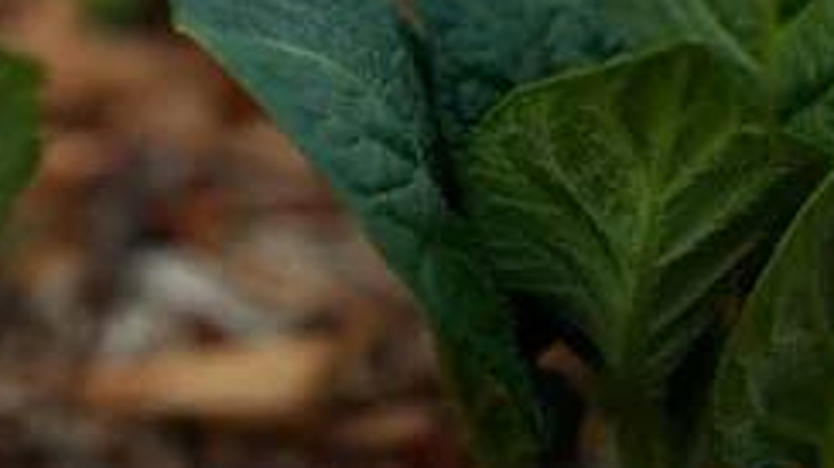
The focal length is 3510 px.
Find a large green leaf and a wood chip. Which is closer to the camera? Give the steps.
Large green leaf: at (350, 111), depth ≈ 36.3 cm
Wood chip: at (220, 384), depth ≈ 50.7 cm
Comparison: 36.3 < 50.7
Closer: large green leaf
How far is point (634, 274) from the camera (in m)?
0.381
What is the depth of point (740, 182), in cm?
37.7
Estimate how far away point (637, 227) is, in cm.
37.7
